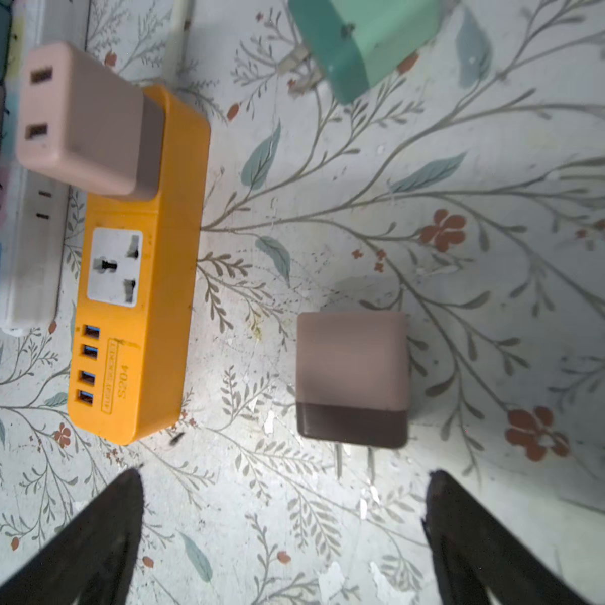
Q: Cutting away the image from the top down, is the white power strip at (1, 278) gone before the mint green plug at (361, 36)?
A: no
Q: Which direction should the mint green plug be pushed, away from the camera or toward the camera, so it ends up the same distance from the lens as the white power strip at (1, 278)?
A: away from the camera
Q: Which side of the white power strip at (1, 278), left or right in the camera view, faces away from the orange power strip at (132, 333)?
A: left
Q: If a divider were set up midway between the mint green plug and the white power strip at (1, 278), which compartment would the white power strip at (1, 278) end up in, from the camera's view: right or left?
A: left
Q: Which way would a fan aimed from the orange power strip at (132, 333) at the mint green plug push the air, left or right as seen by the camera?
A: right
